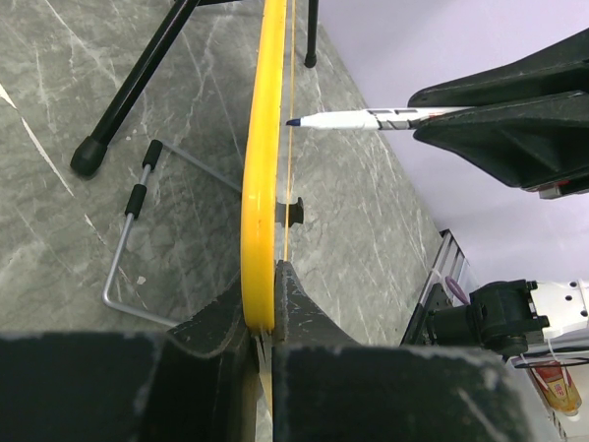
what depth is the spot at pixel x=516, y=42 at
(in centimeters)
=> about 63.3 centimeters
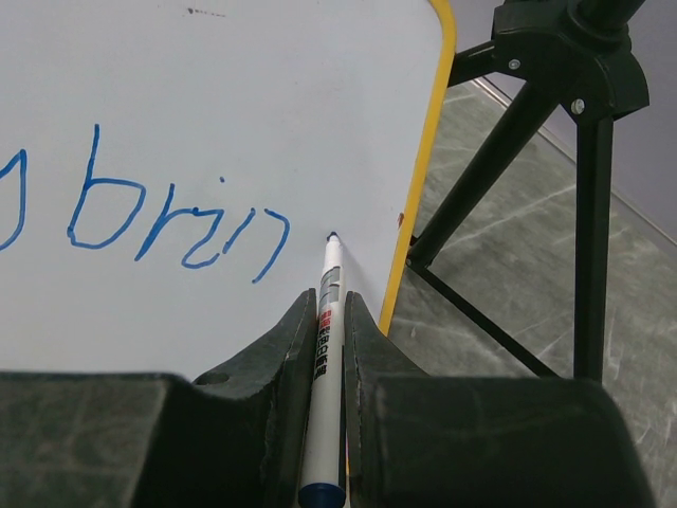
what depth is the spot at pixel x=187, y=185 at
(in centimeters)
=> about 19.5 centimeters
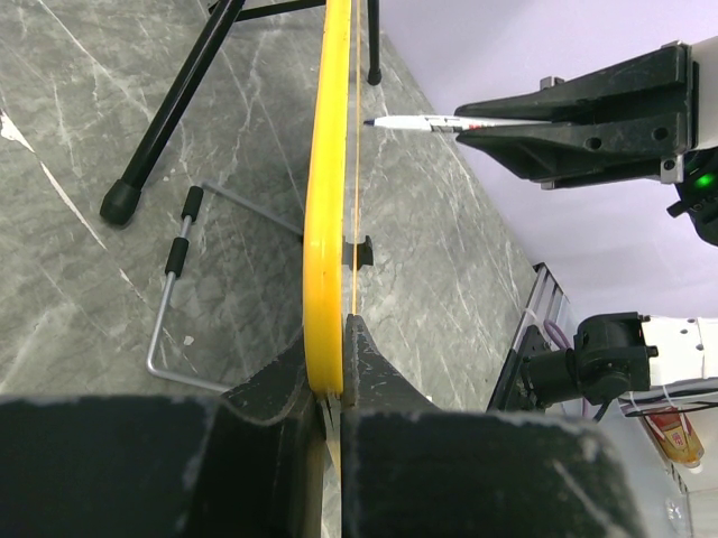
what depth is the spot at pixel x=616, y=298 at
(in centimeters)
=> about 76.5 centimeters
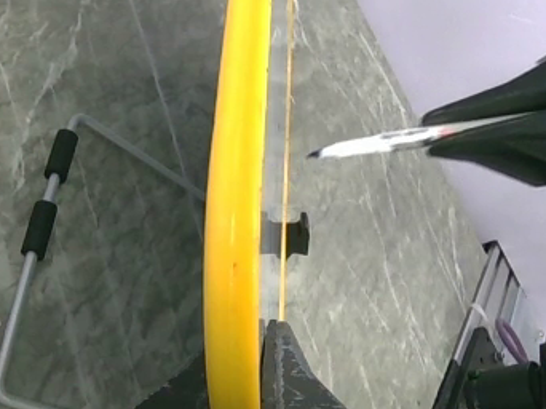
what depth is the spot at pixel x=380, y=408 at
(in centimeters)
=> about 45.1 centimeters
